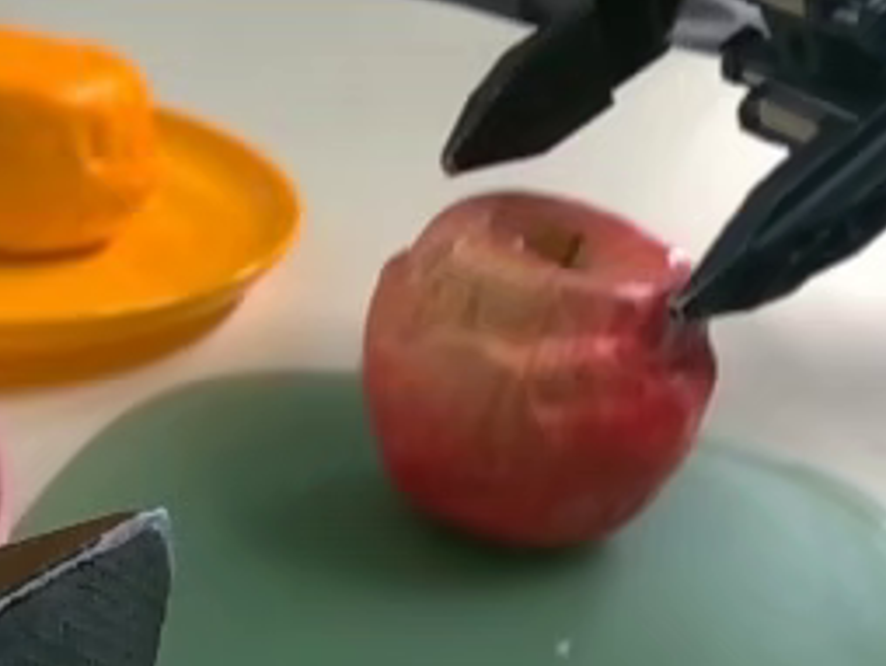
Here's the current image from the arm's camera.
Q: Along the camera axes (x right, y down, z forward), how far is the red apple from the camera in each direction? Give signed values in millimetres.
A: (2, -13, 270)
